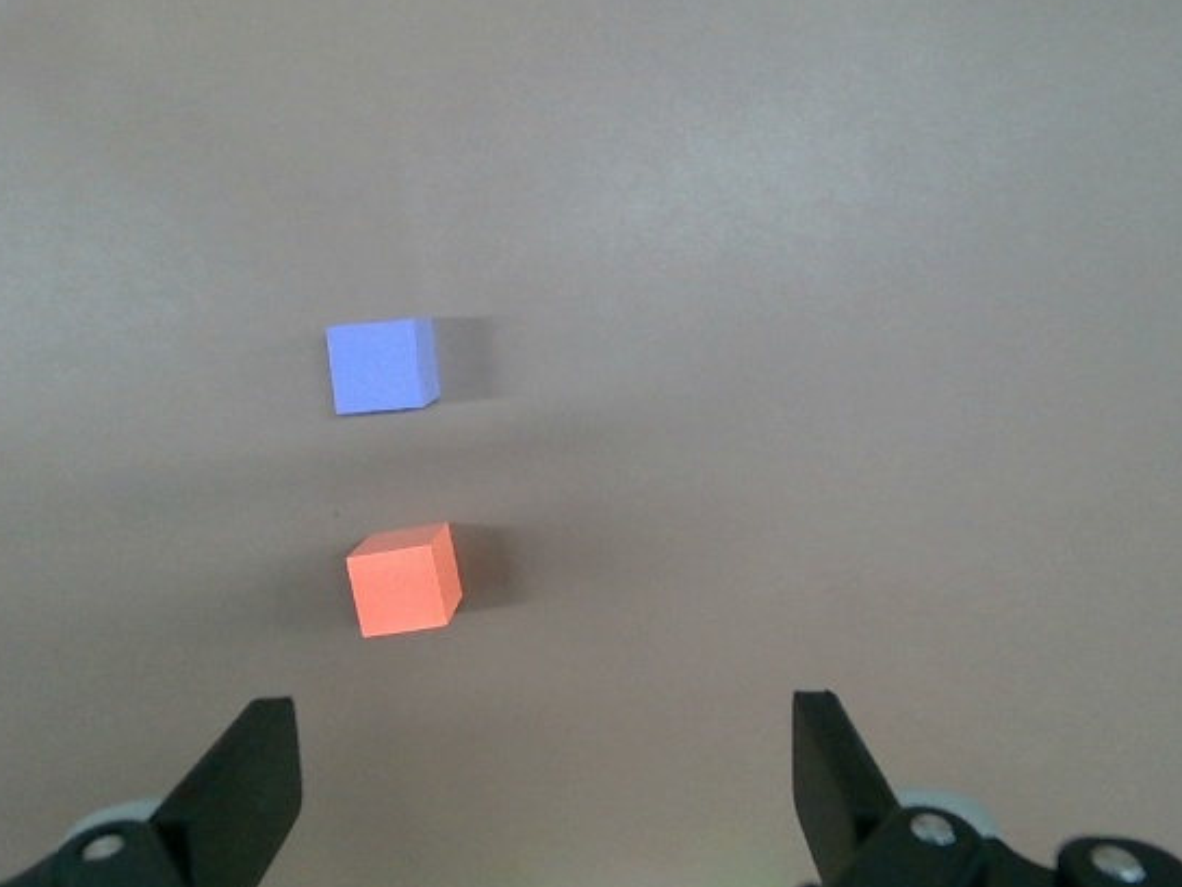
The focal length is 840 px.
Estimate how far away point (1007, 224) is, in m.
0.606
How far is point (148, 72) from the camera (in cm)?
60.7
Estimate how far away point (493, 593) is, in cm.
65.6
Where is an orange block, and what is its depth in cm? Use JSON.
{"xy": [406, 582], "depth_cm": 59.3}
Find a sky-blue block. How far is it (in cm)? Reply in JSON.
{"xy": [382, 361], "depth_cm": 57.1}
